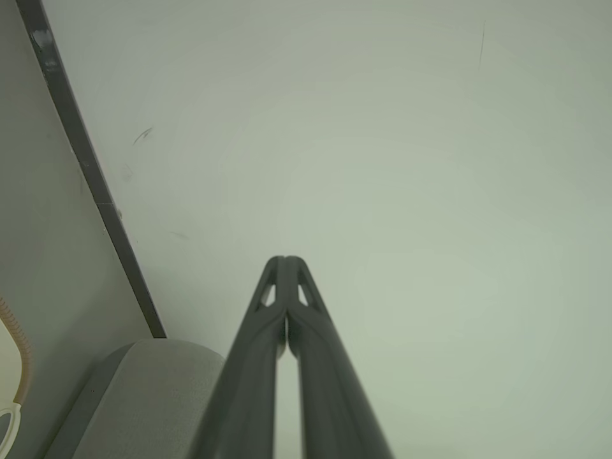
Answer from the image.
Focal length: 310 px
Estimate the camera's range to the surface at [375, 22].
~58.3cm
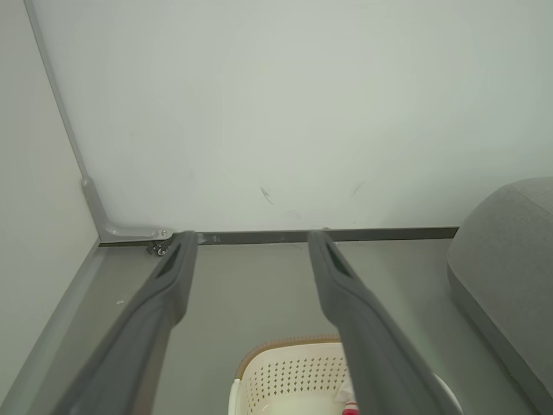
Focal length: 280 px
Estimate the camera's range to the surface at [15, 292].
~47.5cm
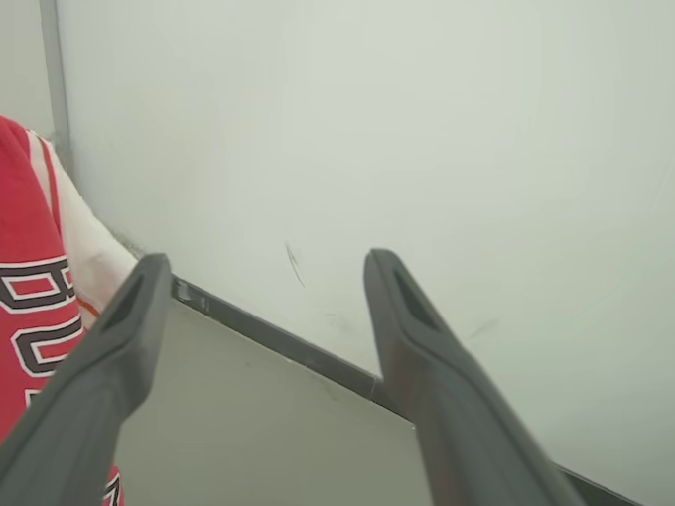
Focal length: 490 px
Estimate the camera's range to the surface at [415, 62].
~55.6cm
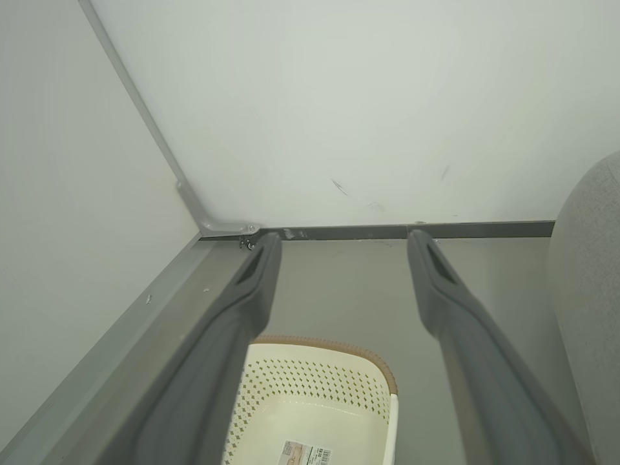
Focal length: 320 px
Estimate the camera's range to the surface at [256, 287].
~9.1cm
